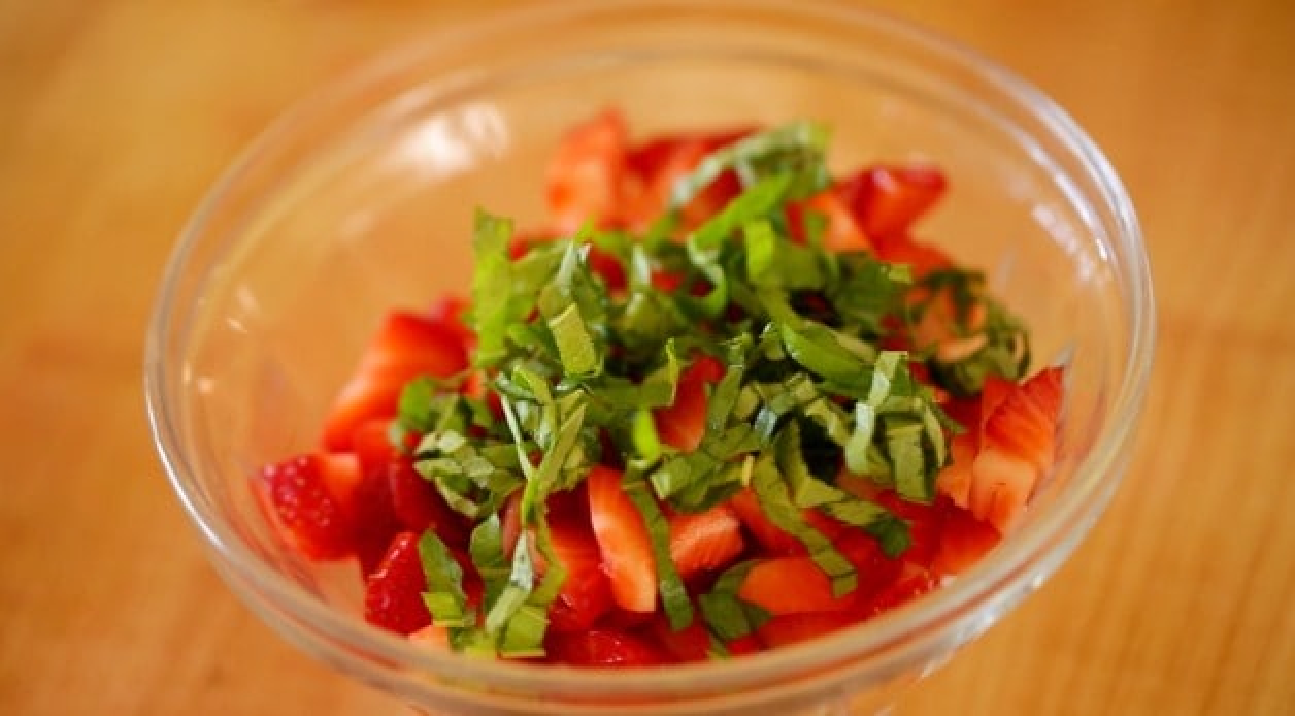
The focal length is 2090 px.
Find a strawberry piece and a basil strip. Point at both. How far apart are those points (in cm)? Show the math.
Strawberry piece: at (1015, 450), depth ≈ 28.3 cm
Basil strip: at (660, 551), depth ≈ 27.3 cm
Difference across the image ≈ 5.0 cm
Depth difference = 28.3 - 27.3 = 1.0 cm
Distance = sqrt(difference across the image^2 + depth difference^2) = sqrt(5.0^2 + 1.0^2) = 5.1 cm
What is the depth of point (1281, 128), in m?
0.363
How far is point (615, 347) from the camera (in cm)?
29.7
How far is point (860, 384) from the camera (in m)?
0.279
